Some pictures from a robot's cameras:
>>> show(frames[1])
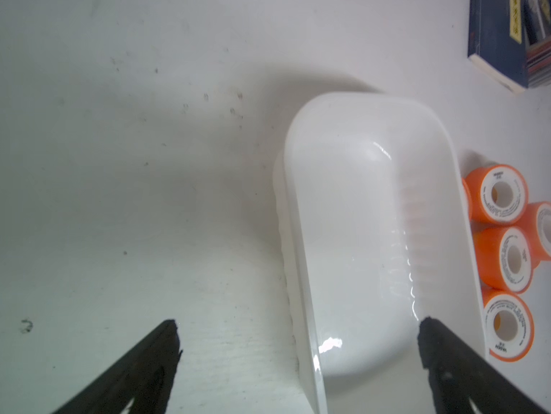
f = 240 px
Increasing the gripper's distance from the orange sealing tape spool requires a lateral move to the left.
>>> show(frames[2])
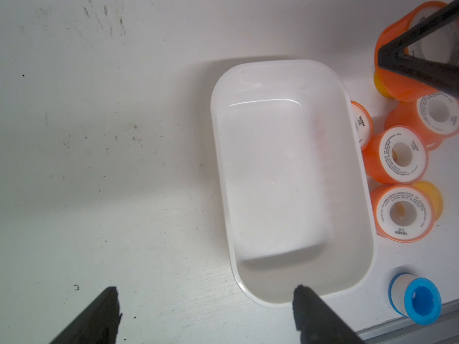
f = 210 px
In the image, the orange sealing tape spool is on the right.
